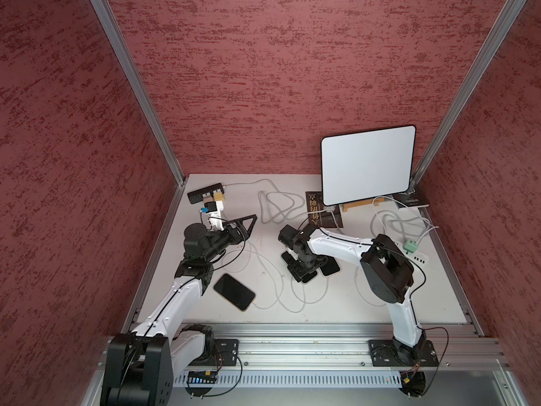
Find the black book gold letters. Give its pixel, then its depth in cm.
(329, 218), 106.9 cm
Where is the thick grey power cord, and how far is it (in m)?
(262, 215), 1.094 m
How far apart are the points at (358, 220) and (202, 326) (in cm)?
72.3
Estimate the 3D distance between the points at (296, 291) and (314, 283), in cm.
7.2
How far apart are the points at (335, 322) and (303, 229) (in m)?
0.35
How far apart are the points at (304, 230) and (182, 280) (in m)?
0.35
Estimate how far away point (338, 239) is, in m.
0.62
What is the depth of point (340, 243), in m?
0.60
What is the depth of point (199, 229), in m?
0.64
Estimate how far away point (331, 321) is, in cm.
81.6
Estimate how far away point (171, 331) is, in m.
0.46
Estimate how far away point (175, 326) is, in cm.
48.8
